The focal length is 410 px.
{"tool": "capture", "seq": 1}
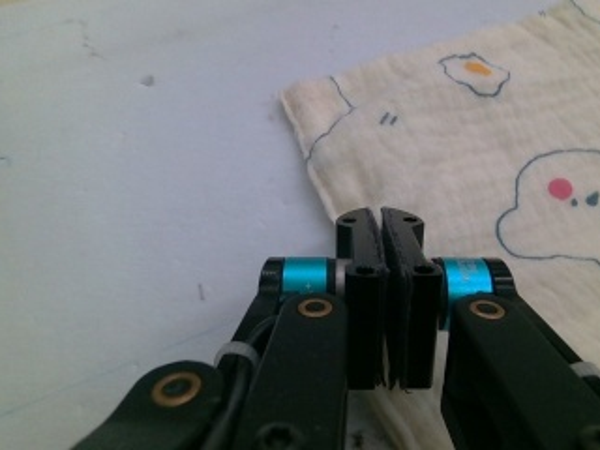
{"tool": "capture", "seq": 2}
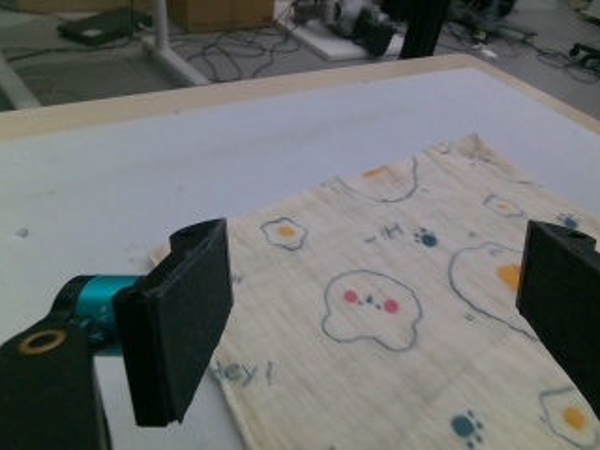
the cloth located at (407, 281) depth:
9 inches
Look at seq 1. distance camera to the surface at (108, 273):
5 inches
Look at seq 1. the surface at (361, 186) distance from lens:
5 inches
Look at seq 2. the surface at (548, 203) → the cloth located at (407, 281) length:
6 inches
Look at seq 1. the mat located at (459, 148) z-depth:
6 inches
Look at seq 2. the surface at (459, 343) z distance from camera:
8 inches
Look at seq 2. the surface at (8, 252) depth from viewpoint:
8 inches
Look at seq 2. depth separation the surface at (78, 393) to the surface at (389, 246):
8 inches
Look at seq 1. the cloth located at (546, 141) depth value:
5 inches
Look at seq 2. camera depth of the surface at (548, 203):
12 inches
